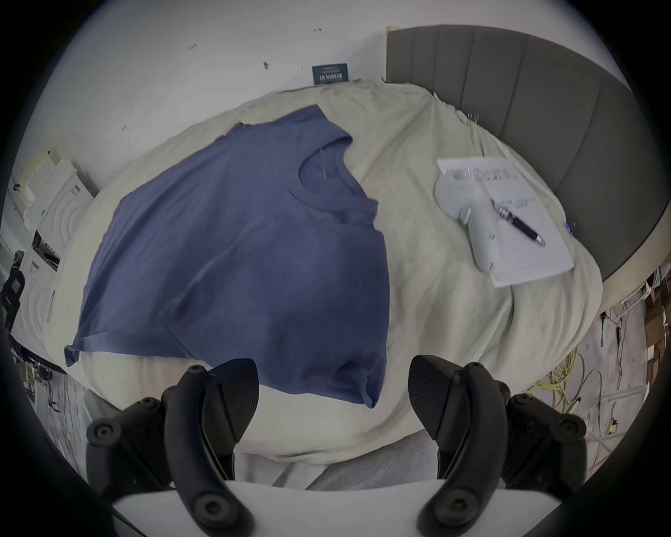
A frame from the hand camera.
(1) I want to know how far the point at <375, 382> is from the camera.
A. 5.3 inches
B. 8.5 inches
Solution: A
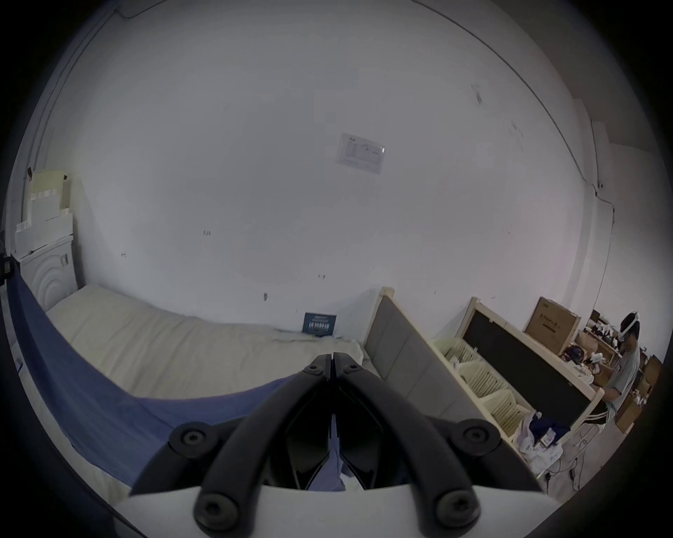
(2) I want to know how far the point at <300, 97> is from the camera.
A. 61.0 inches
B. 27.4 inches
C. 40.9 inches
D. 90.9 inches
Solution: B
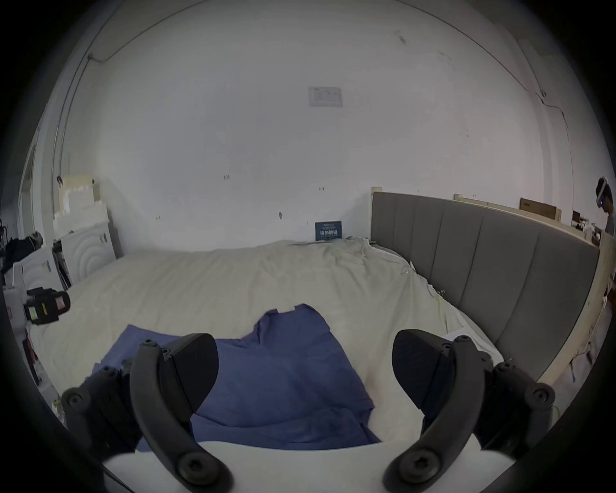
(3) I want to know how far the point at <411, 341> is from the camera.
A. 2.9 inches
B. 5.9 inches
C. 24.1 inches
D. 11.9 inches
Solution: A
